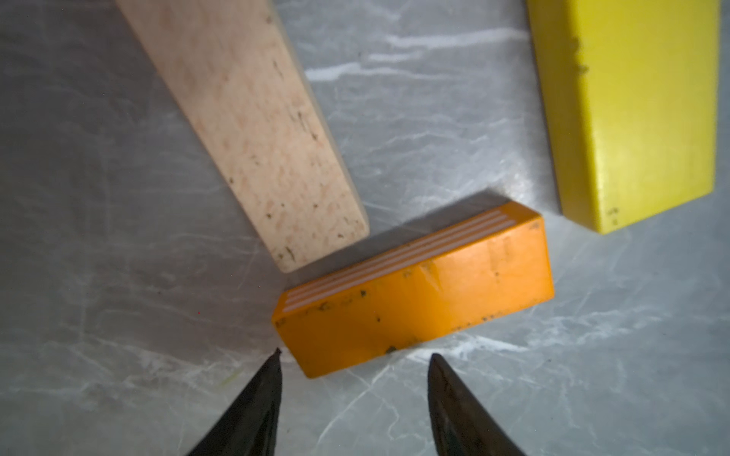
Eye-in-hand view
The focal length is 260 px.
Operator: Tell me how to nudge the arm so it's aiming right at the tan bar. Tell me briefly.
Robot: Just 25 millimetres to the left and 79 millimetres up.
